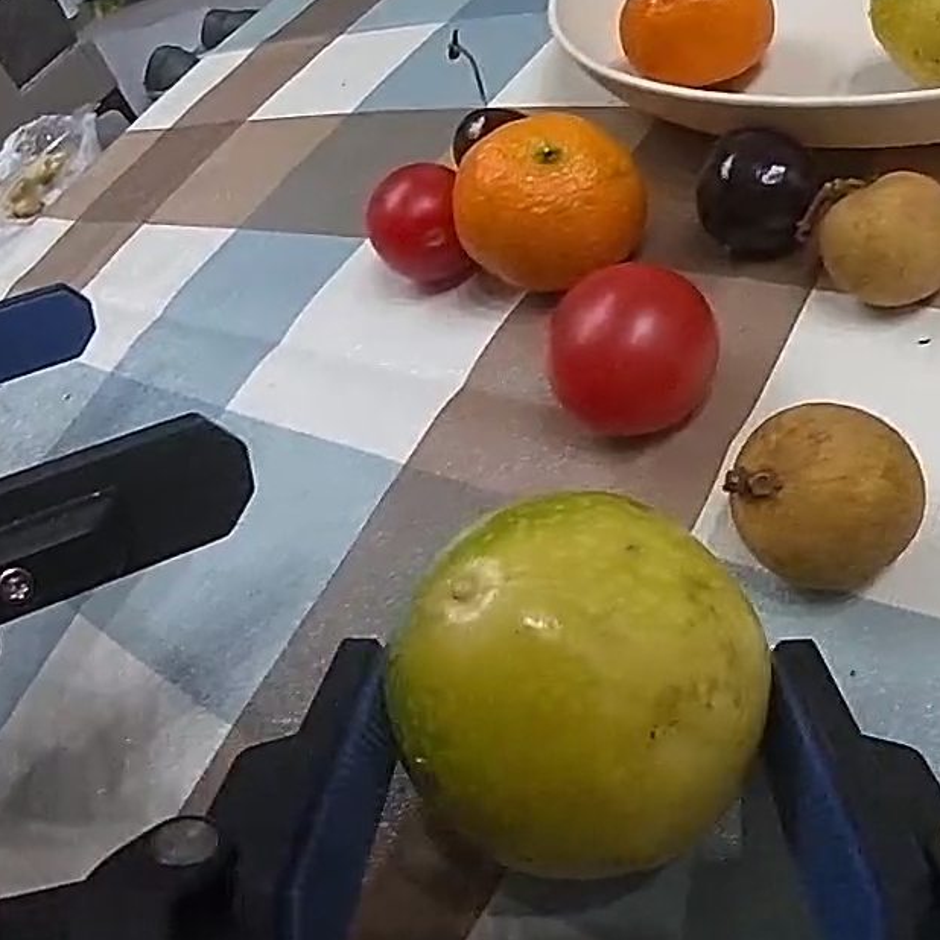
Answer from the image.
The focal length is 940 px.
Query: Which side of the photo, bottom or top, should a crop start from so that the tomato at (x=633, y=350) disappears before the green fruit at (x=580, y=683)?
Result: top
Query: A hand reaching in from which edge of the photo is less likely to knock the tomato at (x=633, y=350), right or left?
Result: left
